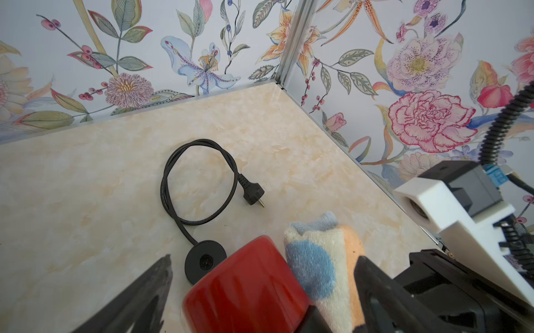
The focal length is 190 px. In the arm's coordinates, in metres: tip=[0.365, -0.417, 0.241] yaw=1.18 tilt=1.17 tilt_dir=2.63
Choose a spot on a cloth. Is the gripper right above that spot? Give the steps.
Cloth: at (323, 244)
Going straight down, the gripper lands at: (252, 278)
Error right in the image ~ 0.055 m
Error up in the image ~ 0.022 m
Image right, in the arm's axes = (cos(yaw), sin(yaw)) = (cos(1.18), sin(1.18)) = (0.381, 0.925)
Image up, in the arm's axes = (-sin(yaw), cos(yaw)) = (-0.925, 0.381)
Move = error right * image right + error up * image up = 0.055 * (0.381, 0.925) + 0.022 * (-0.925, 0.381) = (0.001, 0.059) m
New position = tip + move = (0.365, -0.417) + (0.001, 0.059) = (0.366, -0.358) m
Length of the move = sqrt(0.001**2 + 0.059**2) = 0.059 m
Lined up (within 0.02 m)? 0.059 >= 0.02, so no
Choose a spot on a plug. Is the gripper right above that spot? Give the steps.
Plug: at (253, 190)
Going straight down, the gripper lands at: (252, 278)
Error right in the image ~ 0.032 m
Error up in the image ~ 0.160 m
Image right, in the arm's axes = (cos(yaw), sin(yaw)) = (cos(1.18), sin(1.18)) = (0.381, 0.925)
Image up, in the arm's axes = (-sin(yaw), cos(yaw)) = (-0.925, 0.381)
Move = error right * image right + error up * image up = 0.032 * (0.381, 0.925) + 0.160 * (-0.925, 0.381) = (-0.136, 0.091) m
New position = tip + move = (0.365, -0.417) + (-0.136, 0.091) = (0.229, -0.326) m
Length of the move = sqrt((-0.136)**2 + 0.091**2) = 0.164 m
Lined up (within 0.02 m)? 0.164 >= 0.02, so no
